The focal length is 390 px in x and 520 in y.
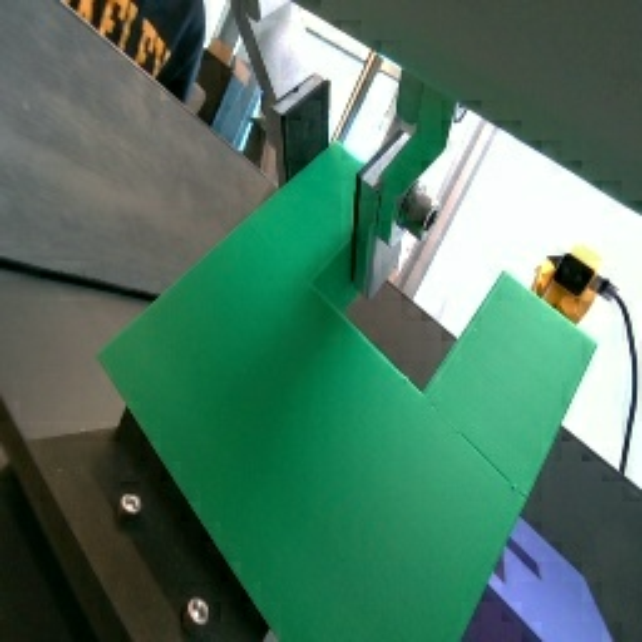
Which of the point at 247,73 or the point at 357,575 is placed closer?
the point at 357,575

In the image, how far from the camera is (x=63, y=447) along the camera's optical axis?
191 mm

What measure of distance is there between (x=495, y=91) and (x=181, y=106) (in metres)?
0.510

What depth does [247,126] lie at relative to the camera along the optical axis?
3.384 m

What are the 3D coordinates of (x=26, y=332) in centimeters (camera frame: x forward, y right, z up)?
(24.9, -18.5, -0.6)

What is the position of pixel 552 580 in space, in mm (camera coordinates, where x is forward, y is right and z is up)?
(340, 210, -171)

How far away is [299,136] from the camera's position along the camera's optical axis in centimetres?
13.3

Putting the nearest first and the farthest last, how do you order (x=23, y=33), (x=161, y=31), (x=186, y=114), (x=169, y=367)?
(x=169, y=367) → (x=23, y=33) → (x=186, y=114) → (x=161, y=31)

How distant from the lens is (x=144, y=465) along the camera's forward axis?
216mm

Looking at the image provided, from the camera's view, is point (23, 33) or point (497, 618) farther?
point (23, 33)

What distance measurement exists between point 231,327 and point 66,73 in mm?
358

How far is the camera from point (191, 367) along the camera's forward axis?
10.5 centimetres

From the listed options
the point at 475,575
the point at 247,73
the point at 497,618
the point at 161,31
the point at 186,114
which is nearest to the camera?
the point at 475,575

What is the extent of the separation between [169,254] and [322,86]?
34.4cm

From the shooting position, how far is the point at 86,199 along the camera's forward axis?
1.144 ft

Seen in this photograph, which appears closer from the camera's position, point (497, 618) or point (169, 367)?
point (169, 367)

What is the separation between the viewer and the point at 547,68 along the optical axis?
6.0 cm

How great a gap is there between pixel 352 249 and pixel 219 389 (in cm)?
5.4

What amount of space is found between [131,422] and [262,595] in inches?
6.41

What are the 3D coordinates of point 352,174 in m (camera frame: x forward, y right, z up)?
(0.138, 0.014, 0.039)

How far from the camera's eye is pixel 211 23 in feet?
10.852

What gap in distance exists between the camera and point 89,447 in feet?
0.660

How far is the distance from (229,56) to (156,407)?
133.83 inches
